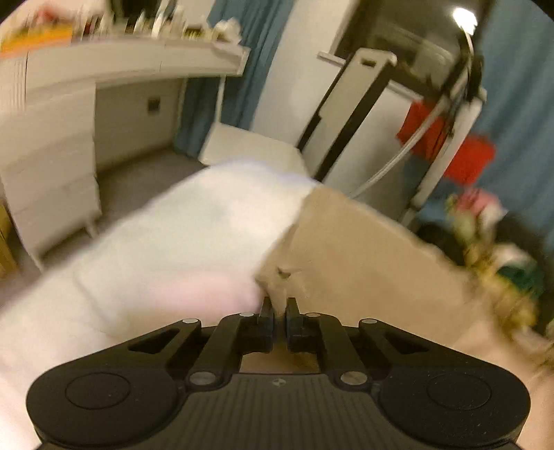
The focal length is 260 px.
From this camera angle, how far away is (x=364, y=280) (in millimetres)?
225

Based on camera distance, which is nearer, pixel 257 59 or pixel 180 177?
pixel 257 59

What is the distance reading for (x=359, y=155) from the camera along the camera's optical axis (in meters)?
1.313

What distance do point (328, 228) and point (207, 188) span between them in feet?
0.485

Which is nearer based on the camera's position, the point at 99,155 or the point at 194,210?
the point at 194,210

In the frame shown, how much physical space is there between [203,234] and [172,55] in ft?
2.897

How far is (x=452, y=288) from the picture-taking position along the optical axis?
233 mm

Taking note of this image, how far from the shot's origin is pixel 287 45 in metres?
1.185

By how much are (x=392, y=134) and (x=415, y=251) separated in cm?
116.1

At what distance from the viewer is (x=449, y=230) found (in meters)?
0.919

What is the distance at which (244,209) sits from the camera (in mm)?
271

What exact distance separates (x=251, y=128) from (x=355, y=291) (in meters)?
1.543

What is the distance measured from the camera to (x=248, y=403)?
50mm

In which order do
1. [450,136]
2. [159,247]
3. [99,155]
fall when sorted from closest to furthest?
[159,247]
[450,136]
[99,155]

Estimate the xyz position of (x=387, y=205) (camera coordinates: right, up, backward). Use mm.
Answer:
(551, 167, -1225)

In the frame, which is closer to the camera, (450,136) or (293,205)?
(293,205)

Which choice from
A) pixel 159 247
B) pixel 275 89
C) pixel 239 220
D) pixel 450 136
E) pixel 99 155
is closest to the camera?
pixel 159 247

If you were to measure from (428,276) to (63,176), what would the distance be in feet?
3.152

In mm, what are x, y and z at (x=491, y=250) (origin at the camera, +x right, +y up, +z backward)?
(838, -45, -758)

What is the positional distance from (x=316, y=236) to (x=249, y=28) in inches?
59.50

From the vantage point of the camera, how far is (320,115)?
1.060 m

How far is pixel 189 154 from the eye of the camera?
1672 millimetres

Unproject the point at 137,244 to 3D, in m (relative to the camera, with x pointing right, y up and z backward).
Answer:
(-0.130, -0.005, -0.210)
